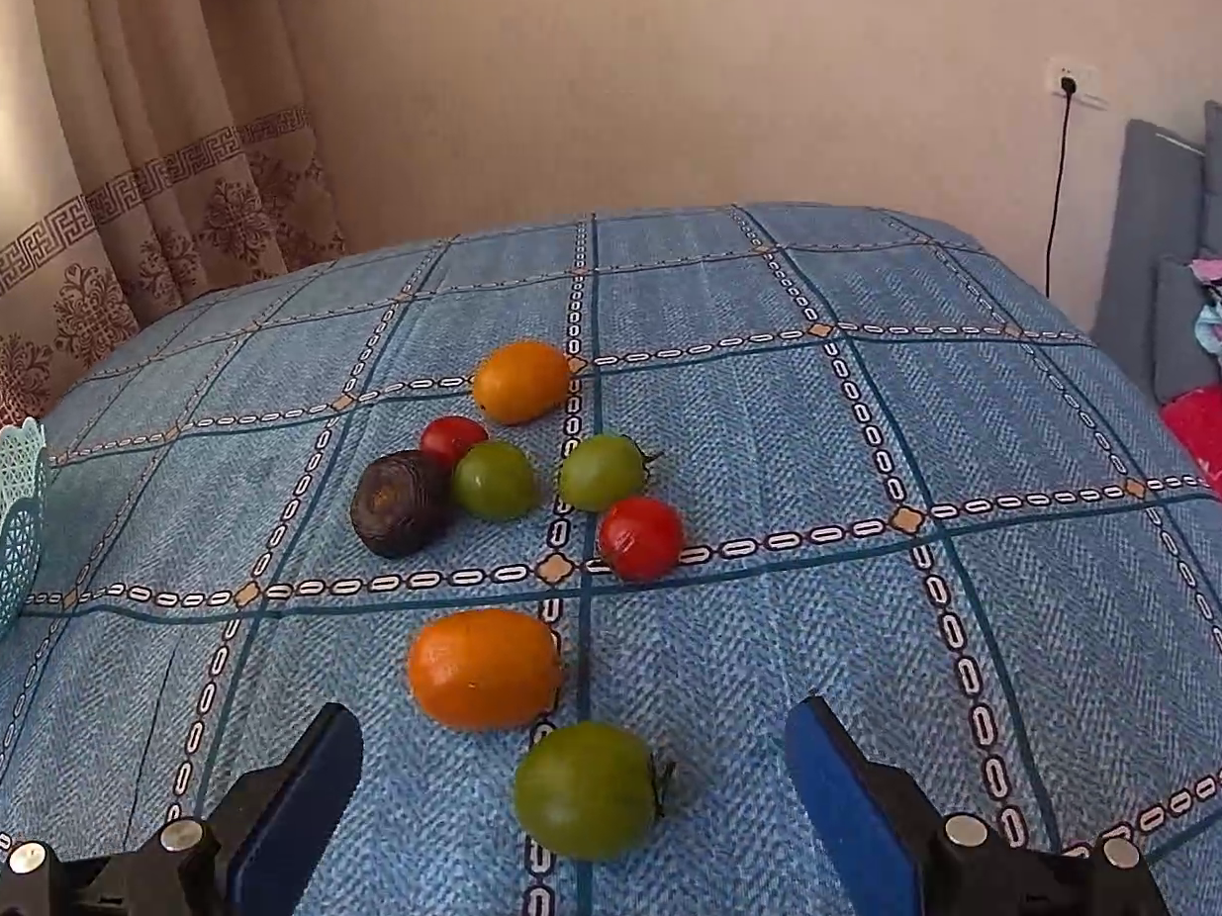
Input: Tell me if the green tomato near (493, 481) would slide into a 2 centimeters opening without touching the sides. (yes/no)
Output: No.
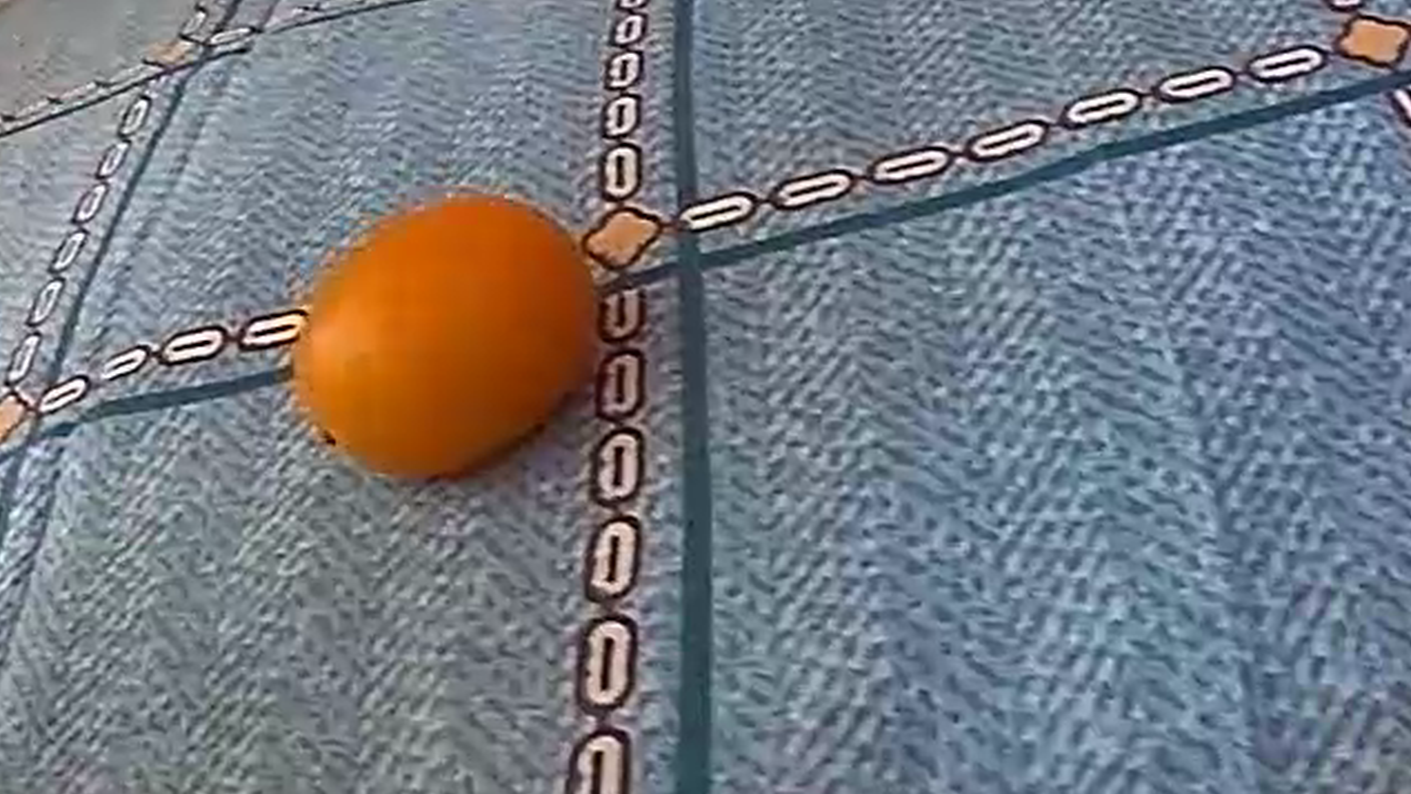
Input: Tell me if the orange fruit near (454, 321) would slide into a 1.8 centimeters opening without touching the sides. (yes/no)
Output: No.
